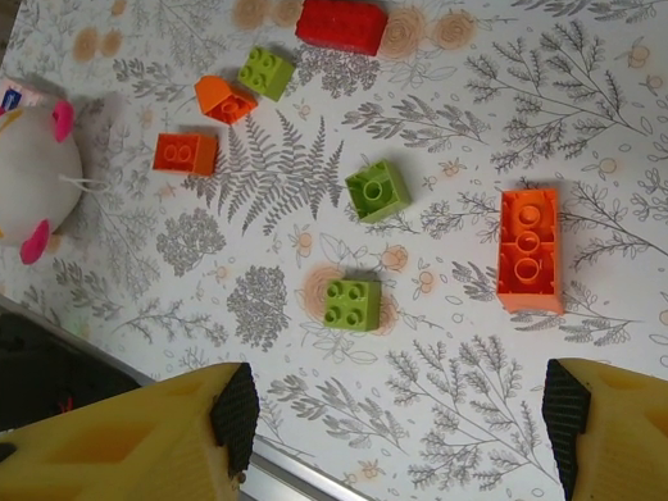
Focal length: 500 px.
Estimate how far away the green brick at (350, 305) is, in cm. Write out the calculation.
Real size: about 3.5 cm
Opposite edges: (326, 304), (378, 307)
Size in the image = sqrt((378 - 326)^2 + (307 - 304)^2) = 52 px
Depth = focal length * real size / size in the image = 500 * 3.5 / 52 = 33.7 cm
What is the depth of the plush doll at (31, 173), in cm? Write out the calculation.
Real size: about 13.9 cm
Opposite edges: (31, 106), (31, 263)
Size in the image = 263 - 106 = 157 px
Depth = focal length * real size / size in the image = 500 * 13.9 / 157 = 44.3 cm
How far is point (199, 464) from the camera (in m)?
0.067
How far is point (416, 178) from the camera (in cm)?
33.9
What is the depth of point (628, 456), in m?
0.064
